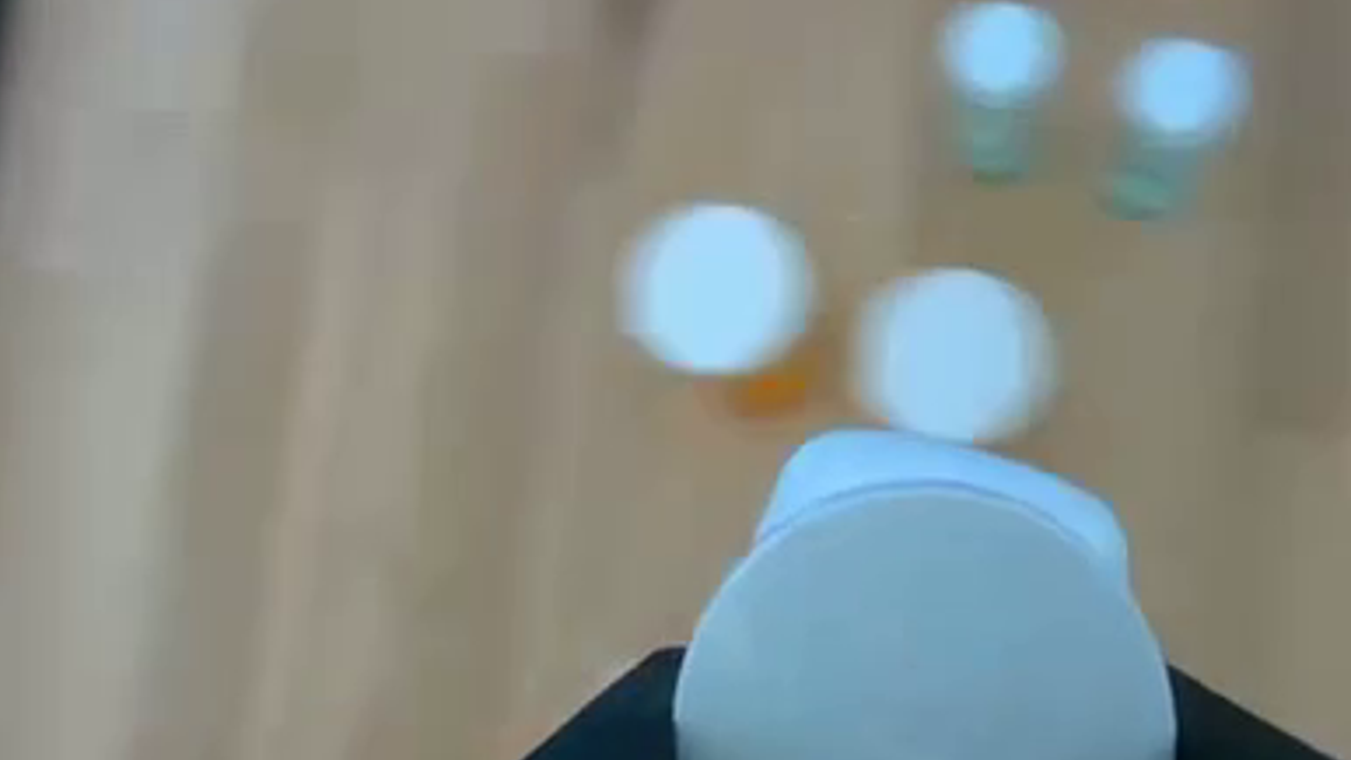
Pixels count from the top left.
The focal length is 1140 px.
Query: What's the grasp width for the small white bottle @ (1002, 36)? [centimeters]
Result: The small white bottle @ (1002, 36): about 2.6 cm.
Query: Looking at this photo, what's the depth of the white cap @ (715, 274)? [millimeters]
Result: It's roughly 288 mm from the lens.
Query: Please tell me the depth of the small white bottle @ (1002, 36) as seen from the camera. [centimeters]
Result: Its depth is about 29.4 cm.
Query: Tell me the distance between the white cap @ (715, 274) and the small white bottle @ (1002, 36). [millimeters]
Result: I get 98 mm.
